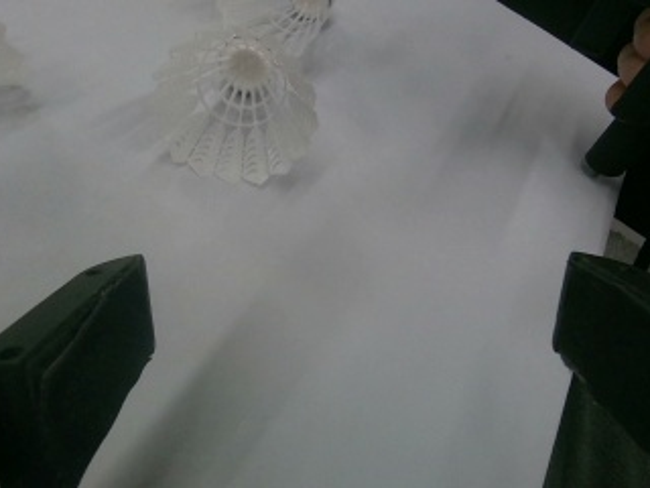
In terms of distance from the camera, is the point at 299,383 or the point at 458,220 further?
the point at 458,220

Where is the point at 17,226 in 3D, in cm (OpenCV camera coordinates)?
(-10.6, -0.6, 14.6)

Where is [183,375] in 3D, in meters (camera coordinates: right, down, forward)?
(-0.045, 0.041, 0.138)

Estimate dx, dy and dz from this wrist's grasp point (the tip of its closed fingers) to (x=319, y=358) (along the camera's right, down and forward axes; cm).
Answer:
(-0.7, 3.3, 4.2)

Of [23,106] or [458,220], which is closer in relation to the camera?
[23,106]

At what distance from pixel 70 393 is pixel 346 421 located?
10.4 centimetres

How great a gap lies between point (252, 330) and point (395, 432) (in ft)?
0.195

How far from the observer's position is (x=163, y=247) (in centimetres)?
16.0

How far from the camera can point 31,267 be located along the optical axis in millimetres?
141

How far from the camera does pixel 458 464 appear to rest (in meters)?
0.151

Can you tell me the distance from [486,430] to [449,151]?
14.8 cm

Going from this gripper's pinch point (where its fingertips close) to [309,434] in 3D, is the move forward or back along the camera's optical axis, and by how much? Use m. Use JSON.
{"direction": "forward", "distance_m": 0.027}

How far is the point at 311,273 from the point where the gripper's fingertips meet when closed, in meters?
0.062

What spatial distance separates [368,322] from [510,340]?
0.213ft

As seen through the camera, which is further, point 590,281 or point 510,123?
point 510,123

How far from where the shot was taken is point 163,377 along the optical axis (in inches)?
5.32

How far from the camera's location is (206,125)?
19.8 centimetres

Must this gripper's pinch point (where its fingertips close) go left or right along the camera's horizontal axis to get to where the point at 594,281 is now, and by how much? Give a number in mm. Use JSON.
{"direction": "right", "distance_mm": 40}

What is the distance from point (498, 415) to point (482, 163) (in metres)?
0.141

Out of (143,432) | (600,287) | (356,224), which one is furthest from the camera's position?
(356,224)

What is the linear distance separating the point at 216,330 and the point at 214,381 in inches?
0.68

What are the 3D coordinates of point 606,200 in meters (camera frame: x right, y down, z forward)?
(0.170, -0.026, 0.271)

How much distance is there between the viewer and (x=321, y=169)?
209 mm

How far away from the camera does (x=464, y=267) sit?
0.669 ft

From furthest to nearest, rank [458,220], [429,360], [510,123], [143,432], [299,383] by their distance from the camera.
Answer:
[510,123], [458,220], [429,360], [299,383], [143,432]

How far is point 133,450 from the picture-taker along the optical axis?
122 millimetres

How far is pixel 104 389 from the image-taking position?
0.068m
